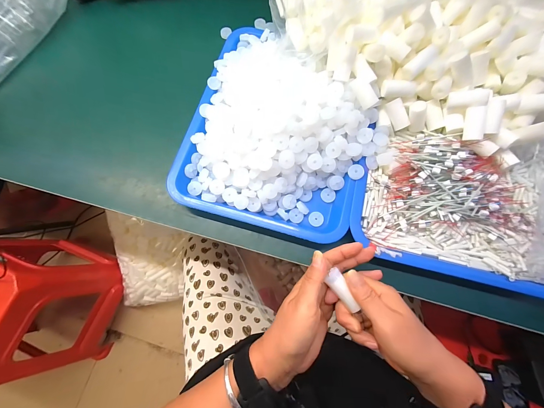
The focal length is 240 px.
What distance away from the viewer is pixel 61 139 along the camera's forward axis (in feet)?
1.346

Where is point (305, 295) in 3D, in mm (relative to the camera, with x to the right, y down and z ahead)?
(34, 91, 239)

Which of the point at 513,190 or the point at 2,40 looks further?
the point at 2,40

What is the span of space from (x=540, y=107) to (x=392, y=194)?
0.652 feet

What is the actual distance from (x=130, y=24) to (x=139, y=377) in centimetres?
118.9

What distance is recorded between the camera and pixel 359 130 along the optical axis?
324mm

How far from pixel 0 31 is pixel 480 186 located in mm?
813

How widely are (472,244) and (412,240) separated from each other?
0.075m

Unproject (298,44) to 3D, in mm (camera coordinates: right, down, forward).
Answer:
(38, -226, 337)

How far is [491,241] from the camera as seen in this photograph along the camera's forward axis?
1.016 feet

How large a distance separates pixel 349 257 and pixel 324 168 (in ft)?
0.415

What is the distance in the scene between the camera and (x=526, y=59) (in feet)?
0.974

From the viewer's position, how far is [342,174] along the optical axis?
346 millimetres

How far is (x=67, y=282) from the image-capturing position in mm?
743

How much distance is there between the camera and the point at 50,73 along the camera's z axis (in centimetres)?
45.4

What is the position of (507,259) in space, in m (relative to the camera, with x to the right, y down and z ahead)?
(0.298, 0.070, 0.300)

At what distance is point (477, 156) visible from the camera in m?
0.320

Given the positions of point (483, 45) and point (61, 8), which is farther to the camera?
point (61, 8)

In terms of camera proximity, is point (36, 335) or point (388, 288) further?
point (36, 335)

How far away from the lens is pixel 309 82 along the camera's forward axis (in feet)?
1.102

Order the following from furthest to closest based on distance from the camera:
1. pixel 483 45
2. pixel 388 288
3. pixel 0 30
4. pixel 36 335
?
1. pixel 36 335
2. pixel 0 30
3. pixel 483 45
4. pixel 388 288

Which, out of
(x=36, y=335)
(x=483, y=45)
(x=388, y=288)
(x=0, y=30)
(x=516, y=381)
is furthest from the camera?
(x=36, y=335)

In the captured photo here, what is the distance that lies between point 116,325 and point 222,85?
1.105 meters
